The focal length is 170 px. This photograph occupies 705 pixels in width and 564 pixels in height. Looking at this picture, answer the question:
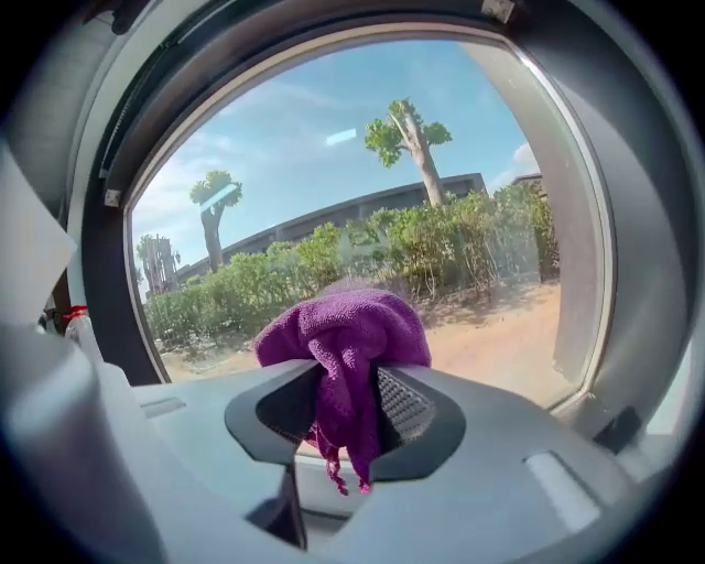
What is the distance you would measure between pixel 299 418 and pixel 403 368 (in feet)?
0.20

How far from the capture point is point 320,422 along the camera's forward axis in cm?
8.3

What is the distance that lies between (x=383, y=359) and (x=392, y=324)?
2.3cm

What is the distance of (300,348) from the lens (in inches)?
3.89

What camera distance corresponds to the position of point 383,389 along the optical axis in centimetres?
7.9

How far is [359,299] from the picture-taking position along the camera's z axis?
0.10m

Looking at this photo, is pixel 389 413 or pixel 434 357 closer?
pixel 389 413

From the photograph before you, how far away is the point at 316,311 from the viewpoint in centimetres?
9.9

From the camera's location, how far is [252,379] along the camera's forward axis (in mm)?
60

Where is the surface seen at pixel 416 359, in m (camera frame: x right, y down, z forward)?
(0.038, 0.048, 0.089)

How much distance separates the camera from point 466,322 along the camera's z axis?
30.77 inches

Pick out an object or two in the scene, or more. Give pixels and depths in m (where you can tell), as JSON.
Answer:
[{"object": "glass", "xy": [365, 165]}, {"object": "cloth", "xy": [346, 331], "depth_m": 0.092}]

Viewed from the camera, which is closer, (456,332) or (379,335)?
(379,335)

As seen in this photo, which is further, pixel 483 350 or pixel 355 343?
pixel 483 350

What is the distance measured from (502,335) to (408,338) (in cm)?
79.4

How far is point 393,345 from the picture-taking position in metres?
0.09

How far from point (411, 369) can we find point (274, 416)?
0.225 ft

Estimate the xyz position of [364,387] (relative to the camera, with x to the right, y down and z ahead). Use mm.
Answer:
(7, 62, 84)
